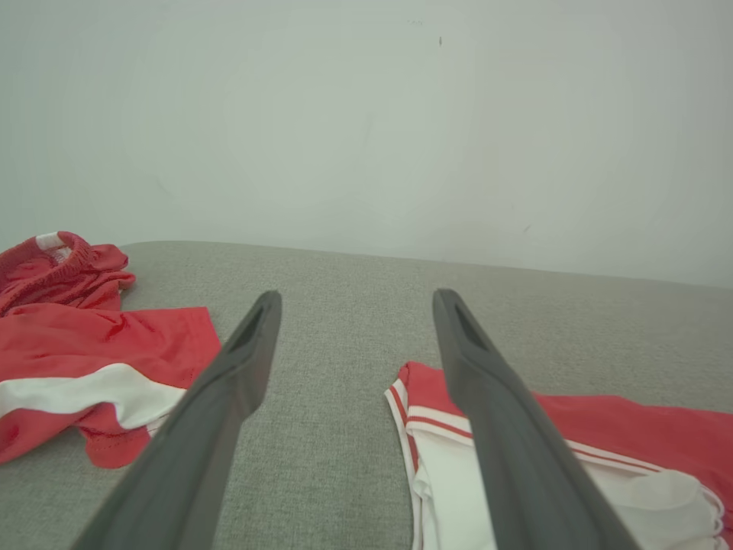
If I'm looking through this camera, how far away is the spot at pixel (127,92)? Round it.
0.53 meters.

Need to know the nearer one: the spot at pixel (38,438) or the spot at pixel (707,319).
The spot at pixel (38,438).

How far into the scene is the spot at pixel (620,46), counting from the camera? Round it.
0.50 meters.

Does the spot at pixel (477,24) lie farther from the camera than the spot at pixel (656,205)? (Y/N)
N.

